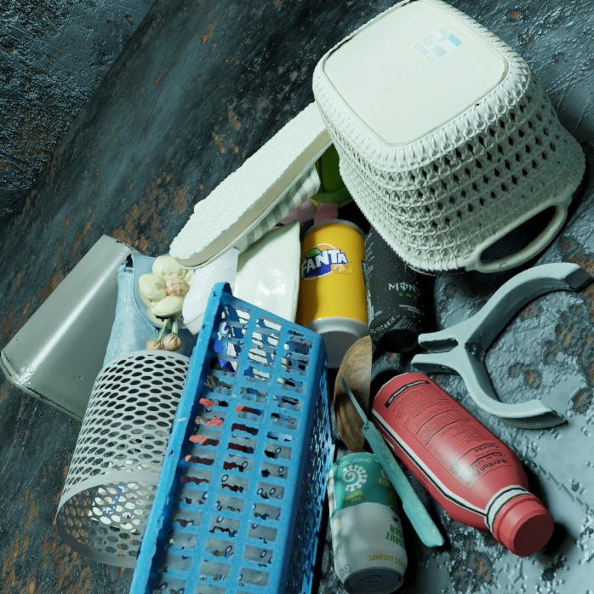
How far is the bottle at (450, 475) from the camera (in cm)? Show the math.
Edge pixels: (382, 385), (543, 547)
Actual size ~ 16.3 cm
Apparent size = sqrt((543 - 382)**2 + (547 - 385)**2) = 228 px
Focal length ~ 780 px
Distance from the camera = focal length * actual size / apparent size = 780 * 16.3 / 228 = 55.8 cm
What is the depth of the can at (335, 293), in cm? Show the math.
Edge pixels: (332, 219), (331, 368)
Actual size ~ 14.8 cm
Apparent size = sqrt((332 - 331)**2 + (368 - 219)**2) = 149 px
Distance from the camera = focal length * actual size / apparent size = 780 * 14.8 / 149 = 77.5 cm
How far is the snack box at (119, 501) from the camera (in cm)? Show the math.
Edge pixels: (78, 497), (154, 497)
Actual size ~ 9.5 cm
Apparent size = 154 - 78 = 76 px
Distance from the camera = focal length * actual size / apparent size = 780 * 9.5 / 76 = 97.5 cm
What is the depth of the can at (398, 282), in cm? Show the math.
Edge pixels: (376, 231), (380, 348)
Actual size ~ 10.9 cm
Apparent size = sqrt((380 - 376)**2 + (348 - 231)**2) = 117 px
Distance from the camera = focal length * actual size / apparent size = 780 * 10.9 / 117 = 72.7 cm
